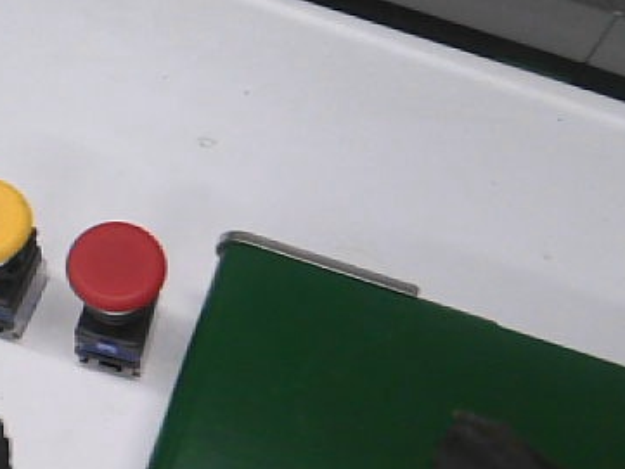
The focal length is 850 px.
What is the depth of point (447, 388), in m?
0.320
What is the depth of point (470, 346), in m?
0.328
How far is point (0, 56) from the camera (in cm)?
45.8
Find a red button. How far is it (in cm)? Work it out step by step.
Pixel: (115, 262)
Opposite edges: (66, 267), (165, 267)
Span in the image = 165 - 66 = 99 px
Real span: about 3.7 cm
Distance = focal length * real span / span in the image = 850 * 3.7 / 99 = 31.8 cm
